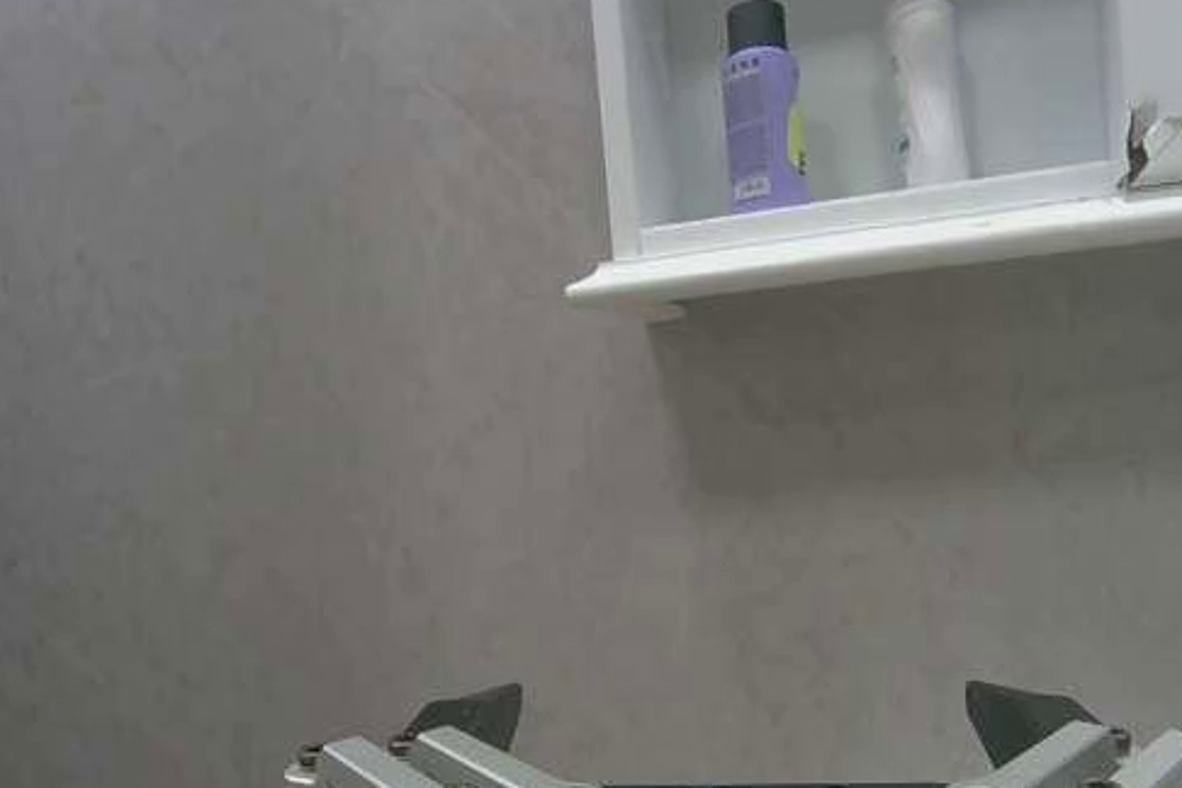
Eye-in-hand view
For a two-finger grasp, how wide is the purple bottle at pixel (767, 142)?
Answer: About 1.5 in
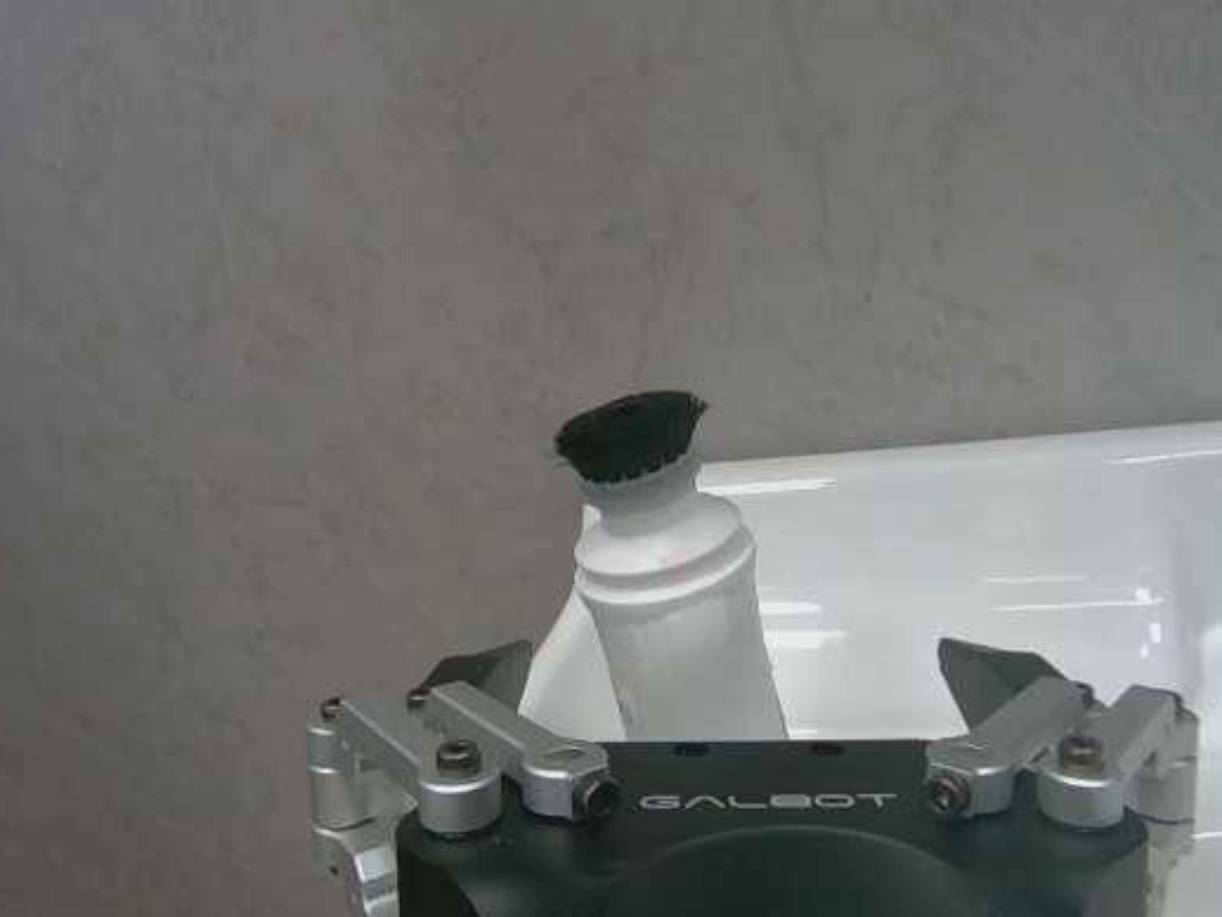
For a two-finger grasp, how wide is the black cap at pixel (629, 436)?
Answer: About 0.7 in
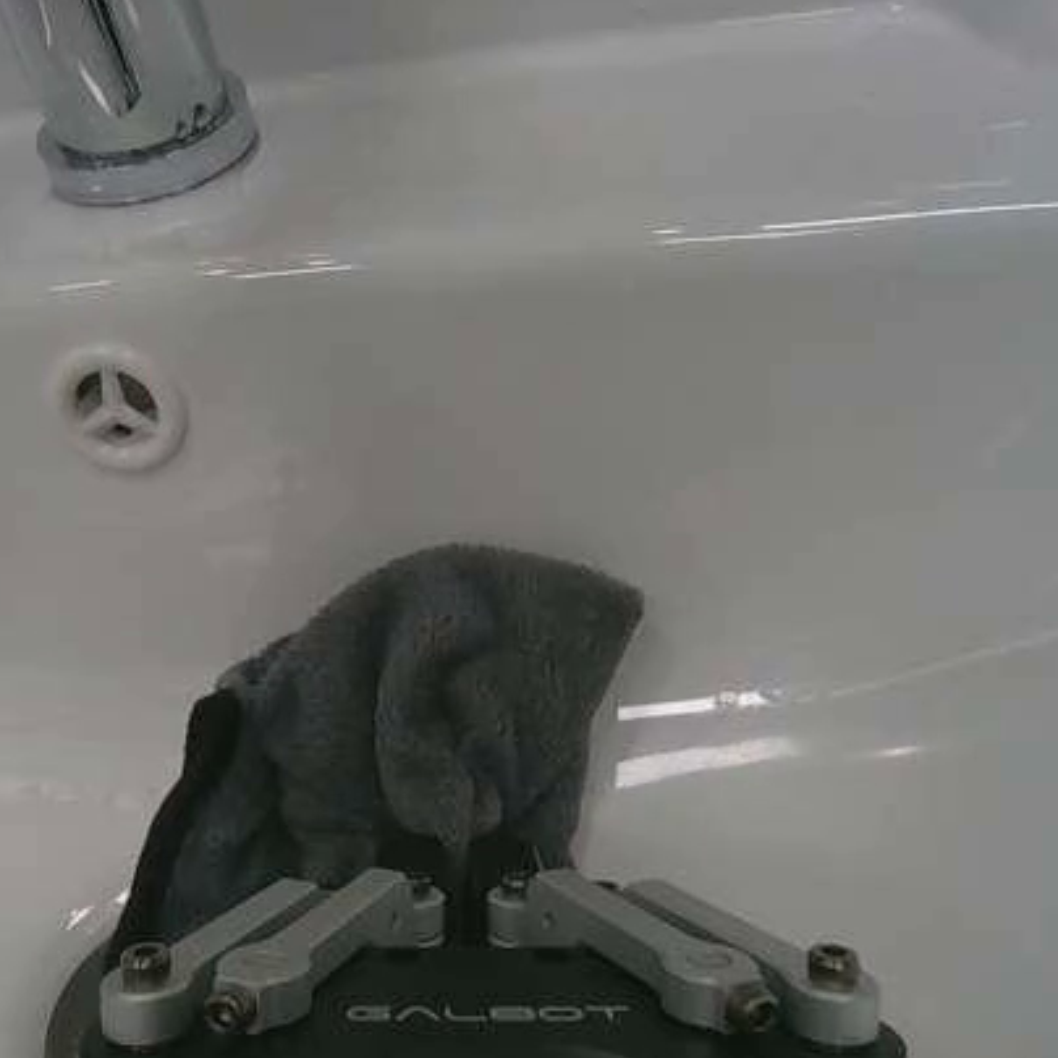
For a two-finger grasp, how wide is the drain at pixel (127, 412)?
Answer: About 1.1 in
